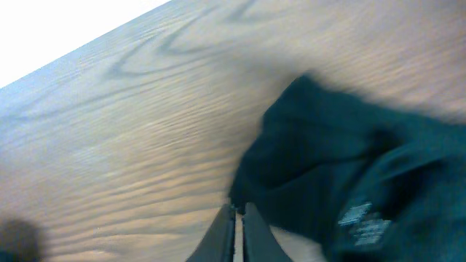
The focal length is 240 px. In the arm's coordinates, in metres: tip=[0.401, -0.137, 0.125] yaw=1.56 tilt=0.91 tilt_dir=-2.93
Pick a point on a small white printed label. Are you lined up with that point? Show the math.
Small white printed label: at (361, 217)
Going straight down, the gripper lands at: (272, 227)
Error right in the image: about 0.072 m
Error up in the image: about 0.006 m
Image right, in the arm's axes = (cos(yaw), sin(yaw)) = (cos(1.56), sin(1.56)) = (0.011, 1.000)
Image up, in the arm's axes = (-sin(yaw), cos(yaw)) = (-1.000, 0.011)
Move = error right * image right + error up * image up = 0.072 * (0.011, 1.000) + 0.006 * (-1.000, 0.011) = (-0.005, 0.072) m
Target = tip + move = (0.401, -0.137) + (-0.005, 0.072) = (0.396, -0.065) m
Distance to move = sqrt((-0.005)^2 + 0.072^2) = 0.072 m
Lined up (within 0.02 m)? 0.072 >= 0.02, so no
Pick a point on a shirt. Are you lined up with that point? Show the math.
Shirt: at (342, 160)
Going straight down, the gripper lands at: (272, 227)
Error right in the image: about 0.064 m
Error up in the image: about 0.054 m
Image right, in the arm's axes = (cos(yaw), sin(yaw)) = (cos(1.56), sin(1.56)) = (0.011, 1.000)
Image up, in the arm's axes = (-sin(yaw), cos(yaw)) = (-1.000, 0.011)
Move = error right * image right + error up * image up = 0.064 * (0.011, 1.000) + 0.054 * (-1.000, 0.011) = (-0.053, 0.065) m
Target = tip + move = (0.401, -0.137) + (-0.053, 0.065) = (0.348, -0.072) m
Distance to move = sqrt((-0.053)^2 + 0.065^2) = 0.084 m
Lined up (within 0.02 m)? 0.084 >= 0.02, so no
